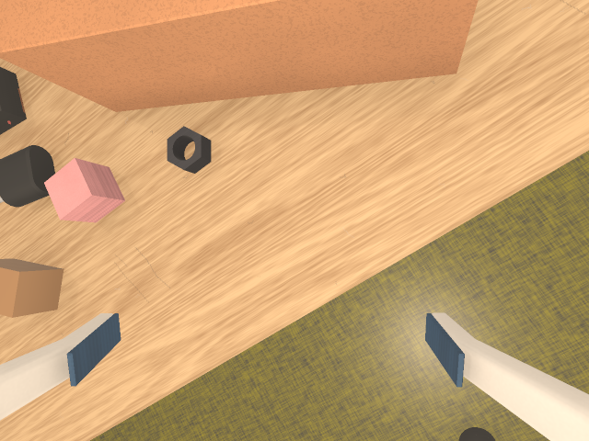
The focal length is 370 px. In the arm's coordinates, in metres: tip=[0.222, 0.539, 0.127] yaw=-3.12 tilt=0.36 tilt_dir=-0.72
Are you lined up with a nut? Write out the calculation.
Nut: pixel (179, 148)
Going straight down, the gripper lands at: (331, 291)
Offset right in the picture ≈ -0.103 m
Offset up in the picture ≈ 0.094 m
Picture right, in the arm's axes = (cos(yaw), sin(yaw)) = (cos(-3.12), sin(-3.12)) = (-1.000, -0.022)
Picture up, in the arm's axes = (-sin(yaw), cos(yaw)) = (0.022, -1.000)
Move = offset right * picture right + offset up * picture up = -0.103 * (-1.000, -0.022) + 0.094 * (0.022, -1.000) = (0.105, -0.092) m
Target = tip + move = (0.222, 0.539) + (0.105, -0.092) = (0.327, 0.447) m
Length of the move = sqrt(0.105^2 + (-0.092)^2) = 0.140 m
Lined up (within 0.02 m)? 0.140 >= 0.02, so no
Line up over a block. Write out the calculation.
Block: pixel (84, 191)
Going straight down, the gripper lands at: (331, 291)
Offset right in the picture ≈ -0.159 m
Offset up in the picture ≈ 0.063 m
Picture right, in the arm's axes = (cos(yaw), sin(yaw)) = (cos(-3.12), sin(-3.12)) = (-1.000, -0.022)
Picture up, in the arm's axes = (-sin(yaw), cos(yaw)) = (0.022, -1.000)
Move = offset right * picture right + offset up * picture up = -0.159 * (-1.000, -0.022) + 0.063 * (0.022, -1.000) = (0.160, -0.060) m
Target = tip + move = (0.222, 0.539) + (0.160, -0.060) = (0.382, 0.479) m
Length of the move = sqrt(0.160^2 + (-0.060)^2) = 0.171 m
Lined up before moving (within 0.02 m)? 0.171 >= 0.02, so no
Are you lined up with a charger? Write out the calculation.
Charger: pixel (25, 175)
Going straight down, the gripper lands at: (331, 291)
Offset right in the picture ≈ -0.221 m
Offset up in the picture ≈ 0.079 m
Picture right, in the arm's axes = (cos(yaw), sin(yaw)) = (cos(-3.12), sin(-3.12)) = (-1.000, -0.022)
Picture up, in the arm's axes = (-sin(yaw), cos(yaw)) = (0.022, -1.000)
Move = offset right * picture right + offset up * picture up = -0.221 * (-1.000, -0.022) + 0.079 * (0.022, -1.000) = (0.223, -0.074) m
Target = tip + move = (0.222, 0.539) + (0.223, -0.074) = (0.445, 0.465) m
Length of the move = sqrt(0.223^2 + (-0.074)^2) = 0.235 m
Lined up (within 0.02 m)? 0.235 >= 0.02, so no
